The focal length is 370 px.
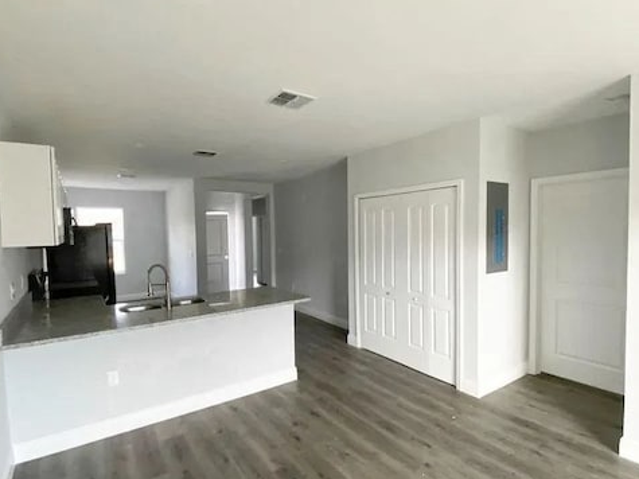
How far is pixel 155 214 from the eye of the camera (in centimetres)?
888

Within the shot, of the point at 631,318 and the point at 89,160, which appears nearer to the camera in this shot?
the point at 631,318

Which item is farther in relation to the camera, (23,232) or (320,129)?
(320,129)

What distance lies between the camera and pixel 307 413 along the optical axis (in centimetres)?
321

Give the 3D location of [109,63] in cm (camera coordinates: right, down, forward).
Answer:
(-119, -100, 220)

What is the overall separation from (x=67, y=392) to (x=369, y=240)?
329 cm

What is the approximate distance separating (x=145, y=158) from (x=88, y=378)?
2.87m

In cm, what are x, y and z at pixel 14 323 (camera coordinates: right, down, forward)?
(-214, 60, 270)

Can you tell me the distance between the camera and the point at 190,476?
2.43 meters

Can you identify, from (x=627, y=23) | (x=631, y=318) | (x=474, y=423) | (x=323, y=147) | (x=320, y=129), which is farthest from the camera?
(x=323, y=147)

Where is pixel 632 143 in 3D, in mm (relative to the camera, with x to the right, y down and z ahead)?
(2063, -629, 2394)

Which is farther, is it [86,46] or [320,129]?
[320,129]

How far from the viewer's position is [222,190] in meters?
7.05

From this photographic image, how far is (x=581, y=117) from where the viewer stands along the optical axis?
334 cm

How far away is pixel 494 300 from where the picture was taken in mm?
3535

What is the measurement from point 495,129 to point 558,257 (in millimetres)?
1482

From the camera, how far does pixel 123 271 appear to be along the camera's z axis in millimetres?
8616

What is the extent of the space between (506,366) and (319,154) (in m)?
3.20

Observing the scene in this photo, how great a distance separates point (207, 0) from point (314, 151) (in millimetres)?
2981

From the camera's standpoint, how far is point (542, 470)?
2369 mm

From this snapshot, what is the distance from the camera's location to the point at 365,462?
2.52m

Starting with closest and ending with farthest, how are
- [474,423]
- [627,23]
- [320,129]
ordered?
[627,23] → [474,423] → [320,129]

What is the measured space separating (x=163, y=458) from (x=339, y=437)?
1268 mm
